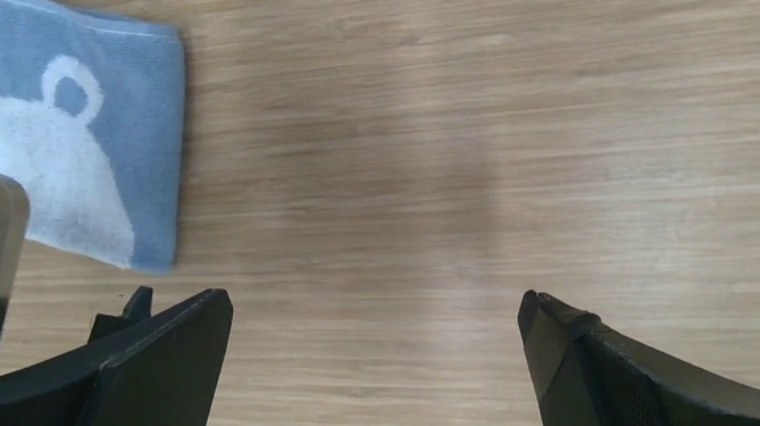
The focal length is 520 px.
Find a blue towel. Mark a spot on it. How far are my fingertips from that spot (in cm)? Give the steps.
Where the fingertips would meet: at (372, 308), depth ≈ 14.9 cm
Blue towel: at (69, 93), depth ≈ 27.2 cm
Forward = object depth - fingertip depth = 27.2 - 14.9 = 12.3 cm
Right of the fingertips ≈ -16.3 cm
Down from the fingertips ≈ -9.9 cm
Straight-line distance = √(forward² + right² + down²) = √(12.3² + (-16.3)² + (-9.9)²) = 22.7 cm
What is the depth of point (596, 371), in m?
0.102
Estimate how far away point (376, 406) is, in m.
0.286
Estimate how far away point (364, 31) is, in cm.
24.8
